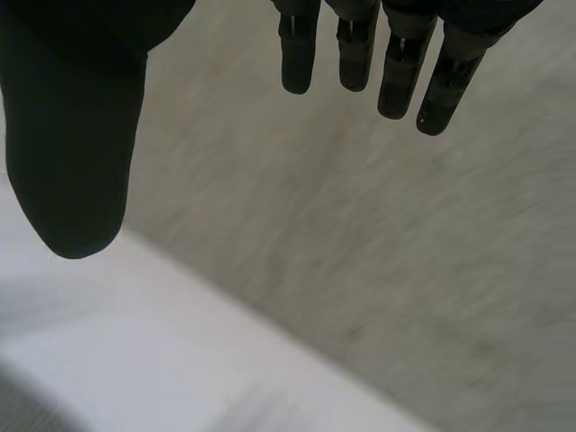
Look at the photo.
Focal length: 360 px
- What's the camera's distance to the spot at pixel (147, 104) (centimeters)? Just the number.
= 80.7
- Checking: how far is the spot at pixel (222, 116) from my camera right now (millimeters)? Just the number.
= 732
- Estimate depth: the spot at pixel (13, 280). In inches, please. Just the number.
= 16.7
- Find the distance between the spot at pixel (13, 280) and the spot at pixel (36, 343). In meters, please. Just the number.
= 0.108
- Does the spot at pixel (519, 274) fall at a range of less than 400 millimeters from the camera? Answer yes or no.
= No.
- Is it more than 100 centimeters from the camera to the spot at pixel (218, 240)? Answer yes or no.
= No.
